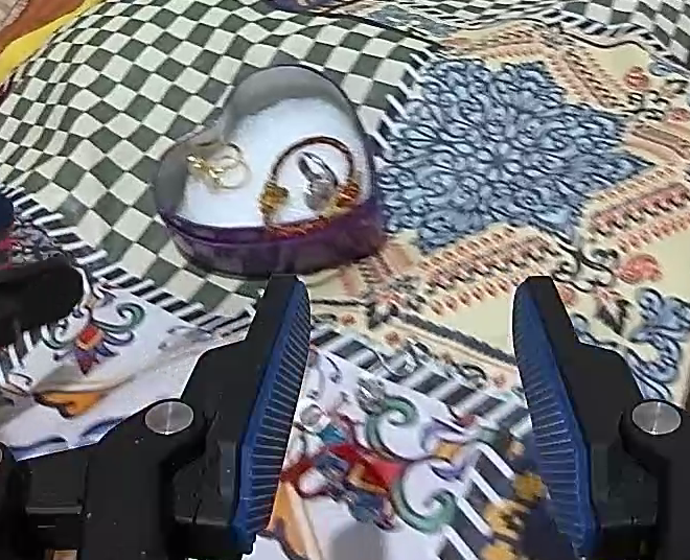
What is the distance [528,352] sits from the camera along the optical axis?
113 mm

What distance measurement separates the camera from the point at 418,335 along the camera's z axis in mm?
224

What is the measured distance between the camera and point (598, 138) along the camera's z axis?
292 millimetres

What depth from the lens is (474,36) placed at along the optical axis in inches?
13.43

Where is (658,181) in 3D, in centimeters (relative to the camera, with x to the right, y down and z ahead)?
(13.0, -3.7, 24.4)

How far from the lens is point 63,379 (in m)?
0.241

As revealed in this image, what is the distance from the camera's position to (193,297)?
10.91 inches

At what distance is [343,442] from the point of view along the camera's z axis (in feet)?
0.680

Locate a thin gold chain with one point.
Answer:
(219, 164)

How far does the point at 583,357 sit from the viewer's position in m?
0.094

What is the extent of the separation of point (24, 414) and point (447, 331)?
0.164 m

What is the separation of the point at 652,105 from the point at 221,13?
0.251 meters

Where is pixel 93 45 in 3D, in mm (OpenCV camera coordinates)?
(-155, -134, 350)

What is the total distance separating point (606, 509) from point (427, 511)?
128mm

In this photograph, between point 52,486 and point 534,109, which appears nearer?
point 52,486

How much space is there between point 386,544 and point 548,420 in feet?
0.359

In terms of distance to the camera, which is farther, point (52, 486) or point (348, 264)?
point (348, 264)

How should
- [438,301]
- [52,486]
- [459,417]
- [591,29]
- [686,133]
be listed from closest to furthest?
[52,486] < [459,417] < [438,301] < [686,133] < [591,29]
